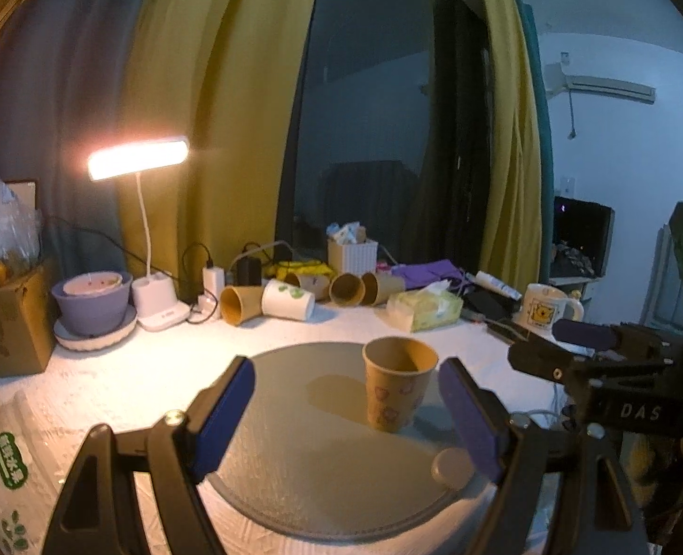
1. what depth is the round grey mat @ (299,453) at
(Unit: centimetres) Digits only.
23.0
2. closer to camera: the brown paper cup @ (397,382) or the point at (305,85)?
brown paper cup @ (397,382)
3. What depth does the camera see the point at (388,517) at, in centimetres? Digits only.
16.3
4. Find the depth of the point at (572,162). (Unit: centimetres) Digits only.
144.5
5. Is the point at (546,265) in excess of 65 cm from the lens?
Yes.
